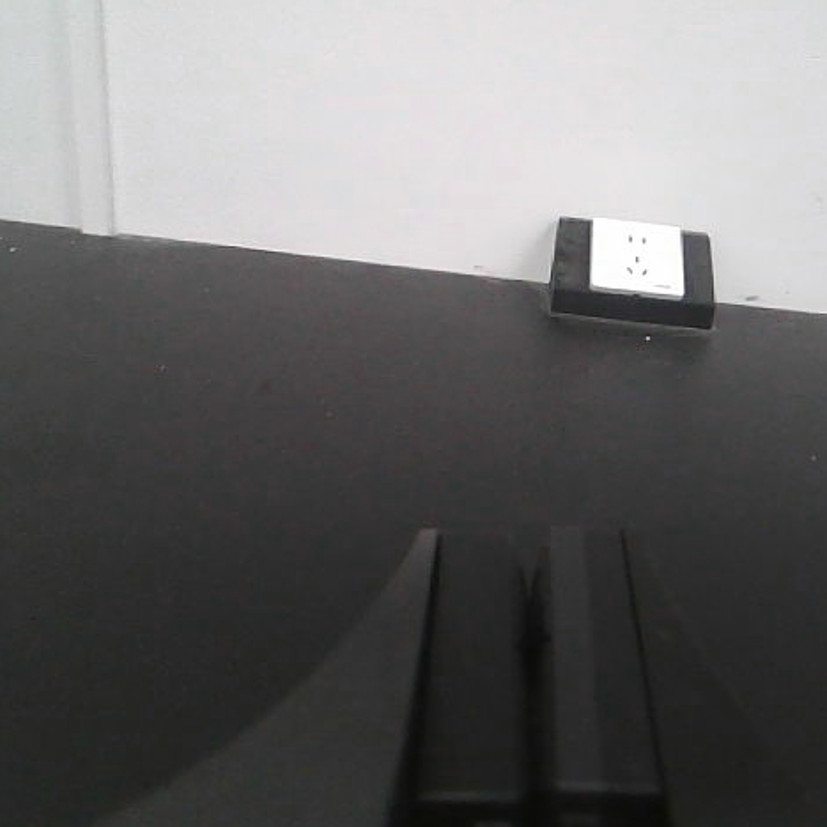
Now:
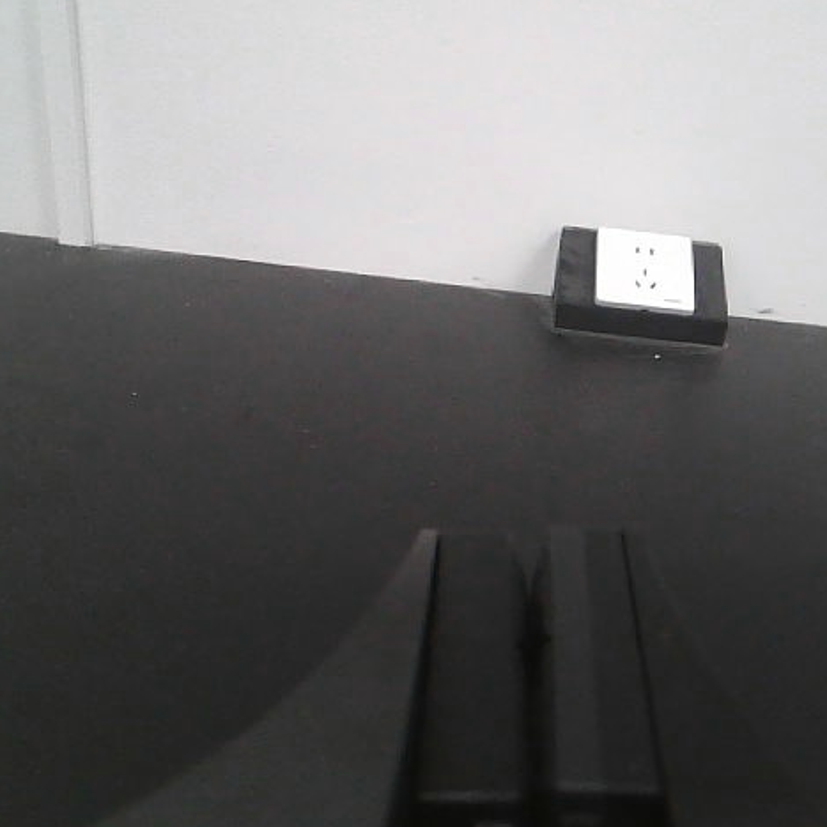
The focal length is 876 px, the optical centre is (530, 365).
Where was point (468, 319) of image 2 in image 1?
[470, 304]
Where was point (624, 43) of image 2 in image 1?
[617, 44]
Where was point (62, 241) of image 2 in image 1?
[85, 231]
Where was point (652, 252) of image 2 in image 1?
[644, 241]
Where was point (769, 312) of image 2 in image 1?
[755, 299]
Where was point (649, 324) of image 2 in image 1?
[640, 309]
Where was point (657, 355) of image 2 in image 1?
[648, 337]
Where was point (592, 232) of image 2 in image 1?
[587, 222]
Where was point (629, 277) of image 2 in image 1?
[622, 264]
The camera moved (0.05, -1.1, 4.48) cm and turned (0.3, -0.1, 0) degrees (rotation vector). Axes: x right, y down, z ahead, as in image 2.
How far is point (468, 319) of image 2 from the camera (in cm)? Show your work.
In image 1: (470, 304)
Lens distortion: small
Without the rotation = (470, 304) rotated by (-0.3, 0.1, 0) degrees = (472, 309)
Parallax in y = 309 - 319 = -10 px
Pixels from centre = 309 - 365 = -56 px
Depth = (focal length * move down - pixels from centre * move ahead) / parallax = (876 * (-1.1) - (-56) * 4.48) / (-10) = (-963.6 - (-250.88)) / (-10) = -712.72 / (-10) = 71.3 cm
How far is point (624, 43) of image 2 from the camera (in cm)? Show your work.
In image 1: (617, 44)
Lens distortion: small
Without the rotation = (617, 44) rotated by (-0.3, 0.1, 0) degrees = (618, 49)
Parallax in x = 618 - 624 = -6 px, too small to triangulate
Estimated depth: about 73.2 cm
